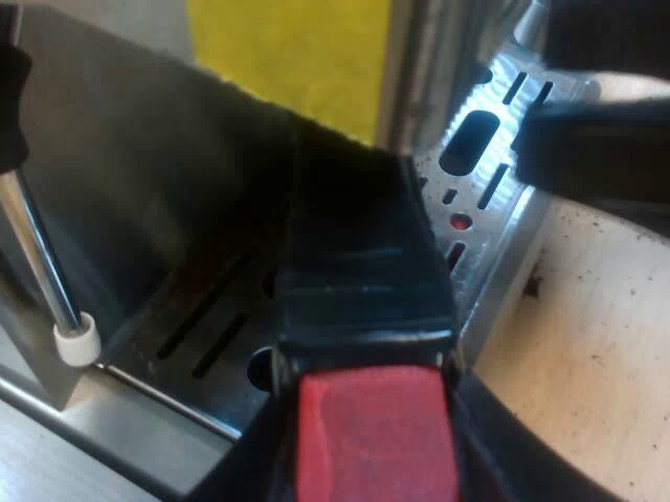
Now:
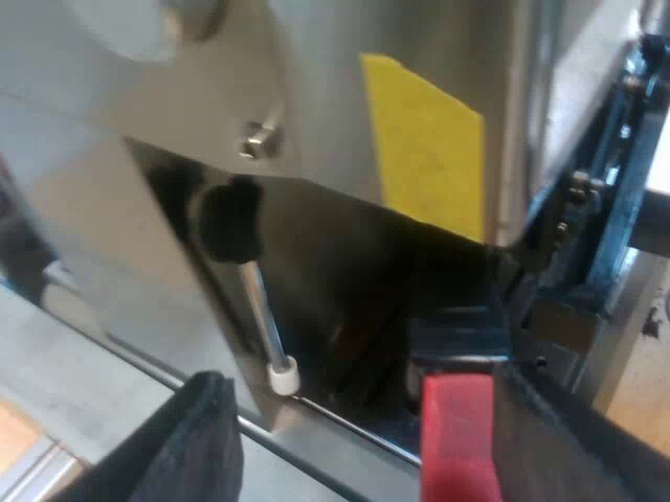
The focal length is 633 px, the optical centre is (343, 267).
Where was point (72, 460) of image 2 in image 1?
out of view
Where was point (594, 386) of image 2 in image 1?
[474, 355]
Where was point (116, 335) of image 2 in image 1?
out of view
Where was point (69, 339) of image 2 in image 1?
out of view
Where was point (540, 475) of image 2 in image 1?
on the gripper
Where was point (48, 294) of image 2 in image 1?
out of view
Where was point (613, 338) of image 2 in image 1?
[498, 298]
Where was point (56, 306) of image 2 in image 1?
out of view
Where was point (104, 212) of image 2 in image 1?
out of view
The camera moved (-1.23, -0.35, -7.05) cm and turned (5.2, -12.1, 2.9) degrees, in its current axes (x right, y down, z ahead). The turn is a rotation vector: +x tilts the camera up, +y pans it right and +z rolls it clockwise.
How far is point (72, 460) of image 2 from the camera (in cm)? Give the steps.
Match in image 1: out of view, so can't triangulate
Depth by eye: about 34.4 cm
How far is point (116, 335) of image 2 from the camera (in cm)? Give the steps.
Match in image 1: out of view, so can't triangulate
Depth by eye: about 36.5 cm
